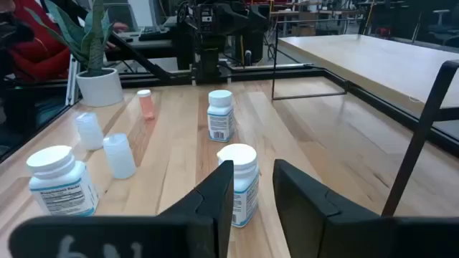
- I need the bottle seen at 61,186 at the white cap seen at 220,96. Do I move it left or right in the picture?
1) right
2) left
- 1
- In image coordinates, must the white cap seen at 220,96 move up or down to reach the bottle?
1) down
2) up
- 1
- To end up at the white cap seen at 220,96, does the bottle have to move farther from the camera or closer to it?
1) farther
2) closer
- 1
